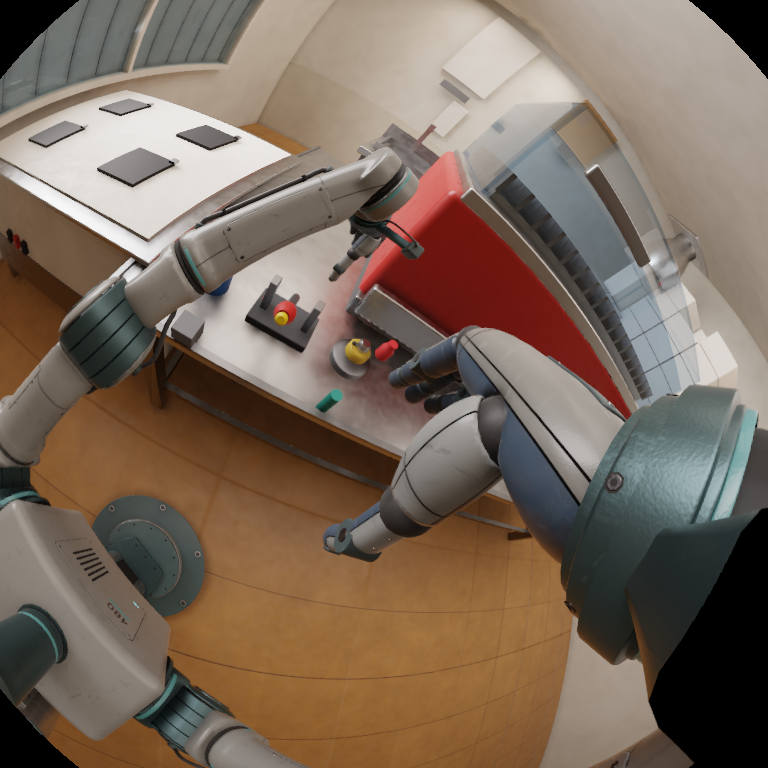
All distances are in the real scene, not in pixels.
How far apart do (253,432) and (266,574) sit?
679 millimetres

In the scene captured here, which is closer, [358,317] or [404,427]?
[404,427]

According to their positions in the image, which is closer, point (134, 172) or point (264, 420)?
point (134, 172)

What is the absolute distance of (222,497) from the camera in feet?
3.764

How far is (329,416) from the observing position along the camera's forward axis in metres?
0.719

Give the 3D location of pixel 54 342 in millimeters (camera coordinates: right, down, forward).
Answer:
(-1681, -212, 812)

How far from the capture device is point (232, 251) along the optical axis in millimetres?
239

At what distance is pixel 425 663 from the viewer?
4.083 ft

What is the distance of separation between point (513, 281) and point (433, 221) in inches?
11.19

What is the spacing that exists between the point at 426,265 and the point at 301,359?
427 millimetres

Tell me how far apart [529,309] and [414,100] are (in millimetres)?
3627

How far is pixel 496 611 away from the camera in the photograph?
172.4 cm

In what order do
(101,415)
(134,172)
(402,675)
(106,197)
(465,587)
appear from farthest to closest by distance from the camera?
(465,587) > (402,675) > (101,415) > (134,172) > (106,197)

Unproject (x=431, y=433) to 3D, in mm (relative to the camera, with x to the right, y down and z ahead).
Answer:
(14, 15, 87)

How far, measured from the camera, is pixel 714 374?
4.455ft

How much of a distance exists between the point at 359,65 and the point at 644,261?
157.06 inches

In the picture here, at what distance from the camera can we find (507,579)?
1.934 m

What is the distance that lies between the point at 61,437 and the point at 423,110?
4476mm

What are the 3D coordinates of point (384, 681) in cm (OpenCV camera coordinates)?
(0.3, 168.9, 106.9)

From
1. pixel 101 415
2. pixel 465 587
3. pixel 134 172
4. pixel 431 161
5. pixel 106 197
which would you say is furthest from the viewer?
pixel 431 161

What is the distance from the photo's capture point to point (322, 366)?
0.785 m

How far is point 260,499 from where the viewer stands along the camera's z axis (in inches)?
49.30

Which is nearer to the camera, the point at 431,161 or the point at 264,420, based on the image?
the point at 264,420
